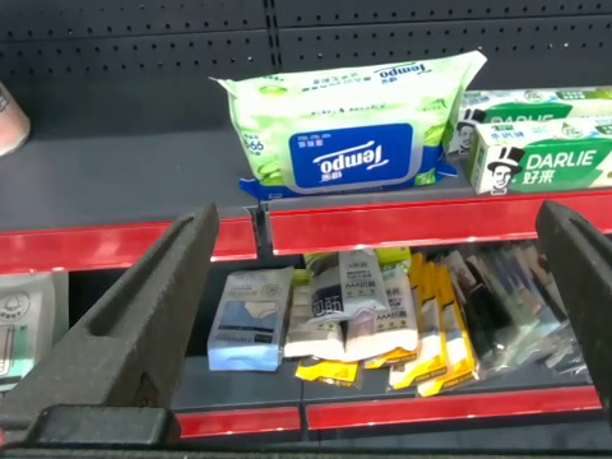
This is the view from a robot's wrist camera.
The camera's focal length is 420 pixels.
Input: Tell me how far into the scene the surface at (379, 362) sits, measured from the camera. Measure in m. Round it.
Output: 0.74
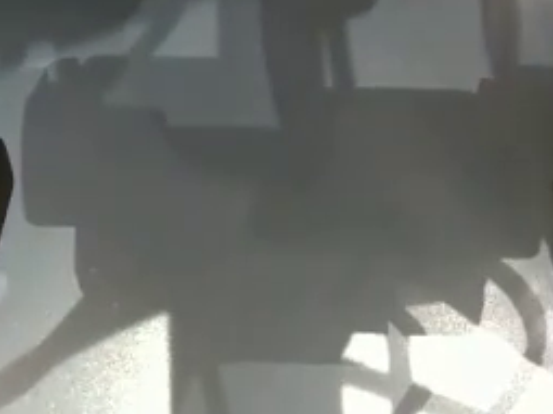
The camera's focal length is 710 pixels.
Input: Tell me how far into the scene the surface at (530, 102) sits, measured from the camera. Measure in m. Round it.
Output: 0.17
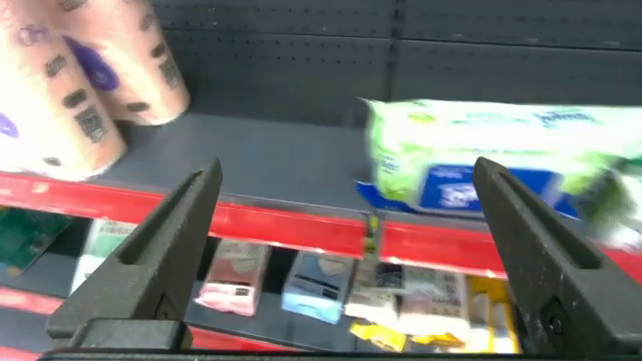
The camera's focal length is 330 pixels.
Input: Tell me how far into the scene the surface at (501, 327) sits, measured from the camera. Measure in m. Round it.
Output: 0.64
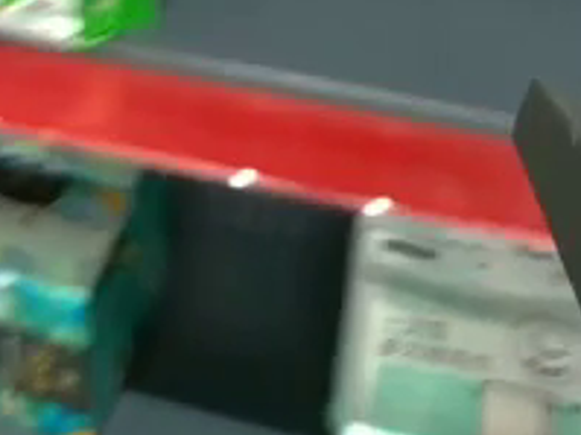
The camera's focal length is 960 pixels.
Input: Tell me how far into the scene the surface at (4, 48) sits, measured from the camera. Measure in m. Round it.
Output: 0.40
